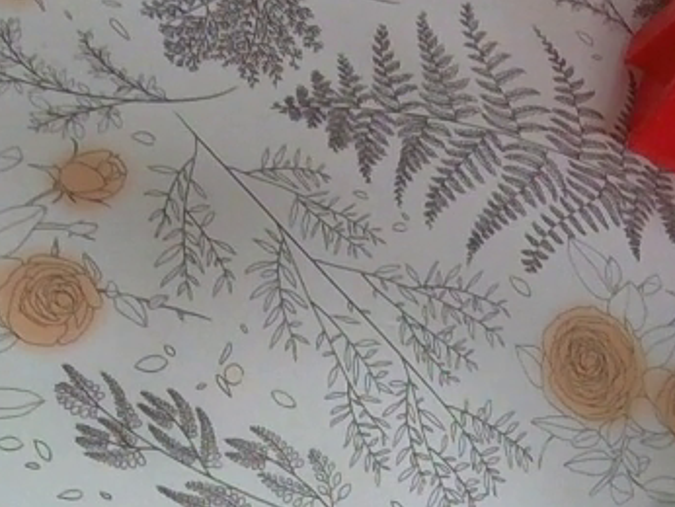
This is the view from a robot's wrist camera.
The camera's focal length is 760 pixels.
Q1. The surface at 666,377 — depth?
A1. 264 mm

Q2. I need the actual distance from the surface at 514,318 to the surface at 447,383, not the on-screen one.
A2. 33 mm

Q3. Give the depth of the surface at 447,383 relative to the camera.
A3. 243 mm

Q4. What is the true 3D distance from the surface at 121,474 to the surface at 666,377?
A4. 184 mm

